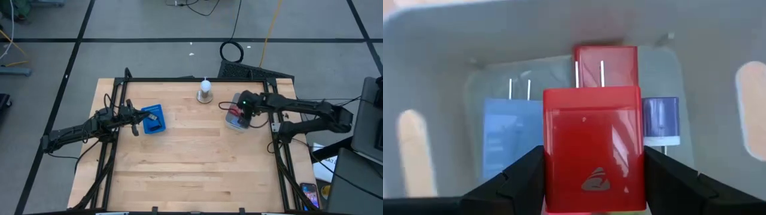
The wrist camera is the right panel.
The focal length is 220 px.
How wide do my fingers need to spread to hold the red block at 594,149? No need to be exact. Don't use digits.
four centimetres
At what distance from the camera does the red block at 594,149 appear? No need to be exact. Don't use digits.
nine centimetres
